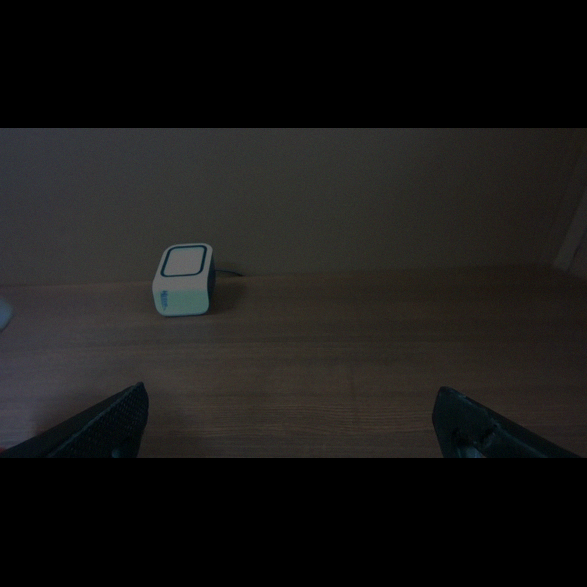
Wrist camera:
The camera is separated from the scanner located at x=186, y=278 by 48.0 cm.
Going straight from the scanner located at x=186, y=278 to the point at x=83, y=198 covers 28.6 cm.
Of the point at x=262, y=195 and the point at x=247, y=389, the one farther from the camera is the point at x=262, y=195.
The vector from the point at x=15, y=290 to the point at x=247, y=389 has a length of 61.0 cm.
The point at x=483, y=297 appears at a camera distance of 51.1 cm.
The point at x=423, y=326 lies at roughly 44.0 cm from the camera.
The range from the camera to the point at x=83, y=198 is 55.9 cm.
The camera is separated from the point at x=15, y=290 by 62.1 cm.
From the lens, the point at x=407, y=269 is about 63.0 cm away.
